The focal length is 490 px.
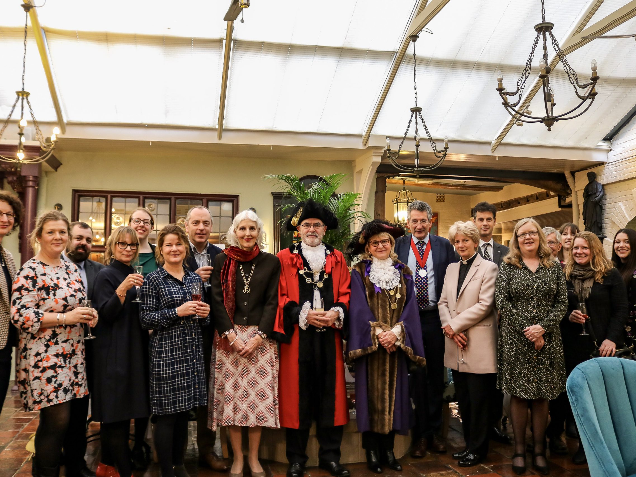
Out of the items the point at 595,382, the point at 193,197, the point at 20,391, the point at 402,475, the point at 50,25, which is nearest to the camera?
the point at 595,382

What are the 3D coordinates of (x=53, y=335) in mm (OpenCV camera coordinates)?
(-1456, 532, 2661)

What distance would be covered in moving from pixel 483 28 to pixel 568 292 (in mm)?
4350

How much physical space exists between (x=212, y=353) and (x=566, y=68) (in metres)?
5.06

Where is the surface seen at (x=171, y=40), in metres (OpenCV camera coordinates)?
(-1.86, -2.51, 6.15)

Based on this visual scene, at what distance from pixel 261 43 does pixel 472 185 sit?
7.33 metres

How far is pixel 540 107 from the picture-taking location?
7.36 metres

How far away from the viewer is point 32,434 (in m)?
4.00

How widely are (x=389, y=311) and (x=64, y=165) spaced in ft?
20.7

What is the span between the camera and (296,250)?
3305 millimetres

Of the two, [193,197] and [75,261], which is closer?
[75,261]

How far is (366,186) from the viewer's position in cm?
779

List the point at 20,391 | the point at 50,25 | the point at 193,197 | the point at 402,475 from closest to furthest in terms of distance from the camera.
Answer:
the point at 20,391 → the point at 402,475 → the point at 50,25 → the point at 193,197

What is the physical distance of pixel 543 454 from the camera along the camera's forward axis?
3179 mm

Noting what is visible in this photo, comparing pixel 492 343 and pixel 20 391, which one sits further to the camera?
pixel 492 343

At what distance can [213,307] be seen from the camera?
3046 millimetres

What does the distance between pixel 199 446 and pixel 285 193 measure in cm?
517

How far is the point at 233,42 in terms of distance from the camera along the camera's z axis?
6204 millimetres

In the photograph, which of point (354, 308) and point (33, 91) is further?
point (33, 91)

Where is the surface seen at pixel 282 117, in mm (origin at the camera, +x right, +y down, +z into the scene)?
(-525, -1769, 7100)

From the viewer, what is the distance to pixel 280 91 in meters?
6.78

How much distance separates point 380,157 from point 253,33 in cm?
268

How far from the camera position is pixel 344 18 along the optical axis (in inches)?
243
